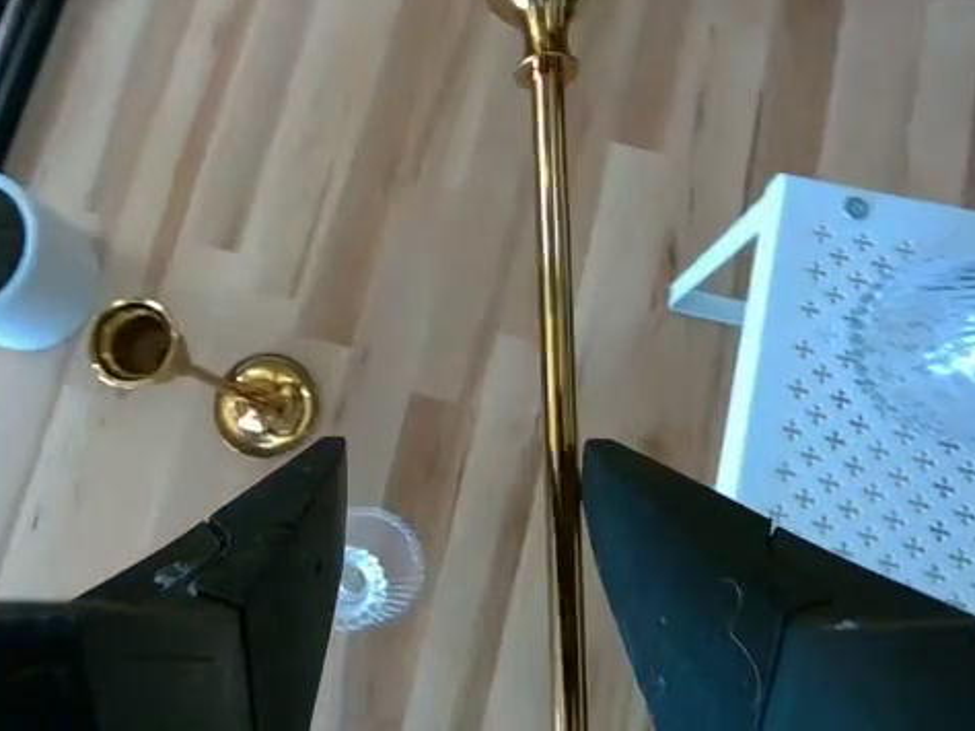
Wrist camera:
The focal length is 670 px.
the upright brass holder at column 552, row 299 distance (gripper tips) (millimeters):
34
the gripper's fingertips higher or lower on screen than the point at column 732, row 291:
lower
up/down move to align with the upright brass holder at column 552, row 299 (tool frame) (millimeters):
up by 27
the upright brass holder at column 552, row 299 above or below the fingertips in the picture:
above
